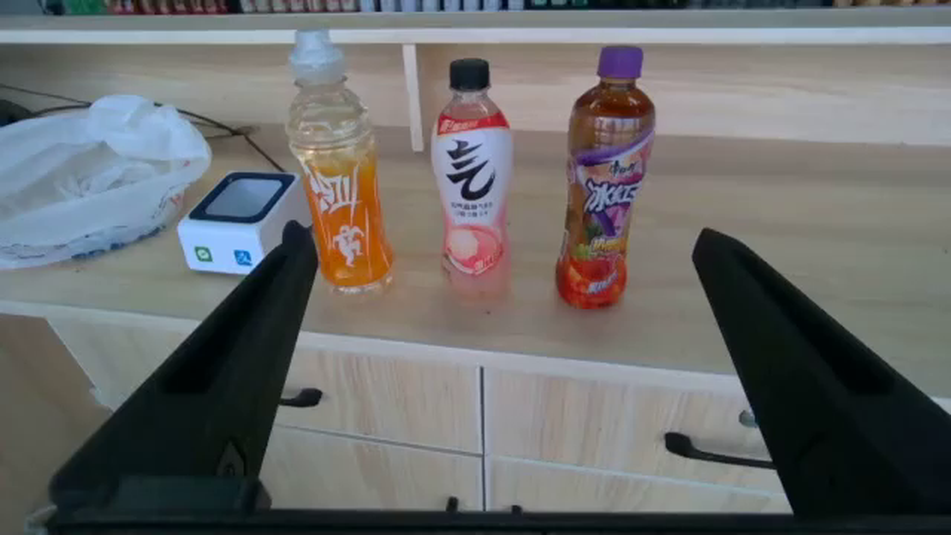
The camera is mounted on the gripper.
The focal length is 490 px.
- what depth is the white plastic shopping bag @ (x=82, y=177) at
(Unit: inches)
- 26.2 inches
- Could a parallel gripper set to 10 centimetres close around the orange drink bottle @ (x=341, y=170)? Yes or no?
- yes
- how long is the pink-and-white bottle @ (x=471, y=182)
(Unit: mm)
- 174 millimetres
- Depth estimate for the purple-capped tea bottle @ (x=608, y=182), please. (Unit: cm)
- 33.1 centimetres
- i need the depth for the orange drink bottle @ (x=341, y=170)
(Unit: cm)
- 37.2 centimetres
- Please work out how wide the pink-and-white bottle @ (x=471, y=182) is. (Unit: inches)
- 2.2 inches
